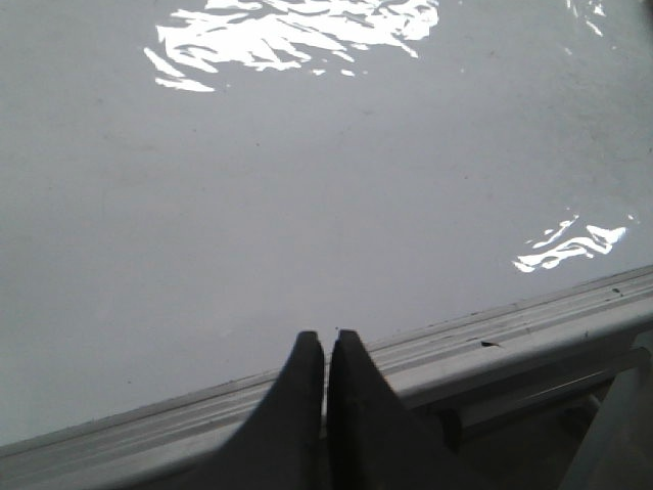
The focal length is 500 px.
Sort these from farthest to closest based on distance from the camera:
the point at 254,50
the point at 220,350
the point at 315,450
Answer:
the point at 254,50
the point at 220,350
the point at 315,450

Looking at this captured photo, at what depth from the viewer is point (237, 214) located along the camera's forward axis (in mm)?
204

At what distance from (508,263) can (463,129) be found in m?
0.07

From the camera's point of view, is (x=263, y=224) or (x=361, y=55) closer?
(x=263, y=224)

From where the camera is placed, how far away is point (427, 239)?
221 millimetres

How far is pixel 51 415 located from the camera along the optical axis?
17.2cm

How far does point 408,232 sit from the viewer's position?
0.22 meters

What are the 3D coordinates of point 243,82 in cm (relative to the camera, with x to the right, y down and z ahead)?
(-3.5, -6.9, 21.2)

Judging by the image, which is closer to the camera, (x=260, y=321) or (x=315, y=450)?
(x=315, y=450)

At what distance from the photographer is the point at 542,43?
0.885 ft

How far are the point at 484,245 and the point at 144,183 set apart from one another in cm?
14.8

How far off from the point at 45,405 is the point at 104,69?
4.96 inches

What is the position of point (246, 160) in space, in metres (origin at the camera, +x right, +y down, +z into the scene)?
(-0.033, -0.035, 0.208)

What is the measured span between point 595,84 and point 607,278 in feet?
0.37

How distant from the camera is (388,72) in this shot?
0.781 feet

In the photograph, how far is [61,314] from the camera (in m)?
0.18

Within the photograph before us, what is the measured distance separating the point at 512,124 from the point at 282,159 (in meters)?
0.12

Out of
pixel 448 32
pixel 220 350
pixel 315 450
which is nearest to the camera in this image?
pixel 315 450

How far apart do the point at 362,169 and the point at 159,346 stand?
10.9 centimetres

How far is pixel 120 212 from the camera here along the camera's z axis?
0.20 m

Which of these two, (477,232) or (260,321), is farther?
(477,232)

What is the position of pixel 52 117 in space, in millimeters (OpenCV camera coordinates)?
(-105, -49, 193)

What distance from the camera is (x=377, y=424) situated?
78 millimetres
